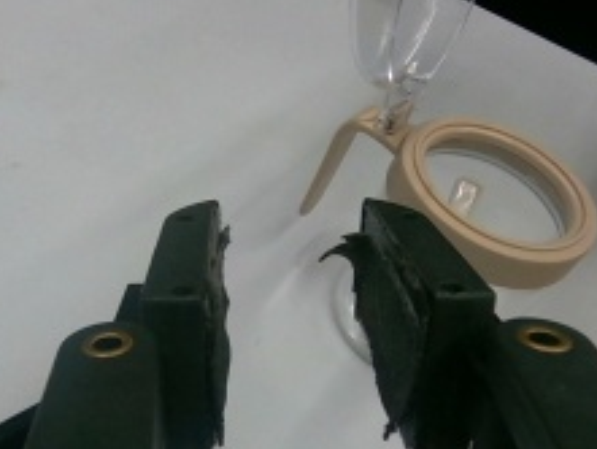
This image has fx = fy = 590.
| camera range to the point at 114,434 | 5.6cm. |
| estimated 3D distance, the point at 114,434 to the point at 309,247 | 25.8cm. |
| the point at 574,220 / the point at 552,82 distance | 31.8cm. |
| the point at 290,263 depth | 30.1cm. |
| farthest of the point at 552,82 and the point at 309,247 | The point at 552,82. |
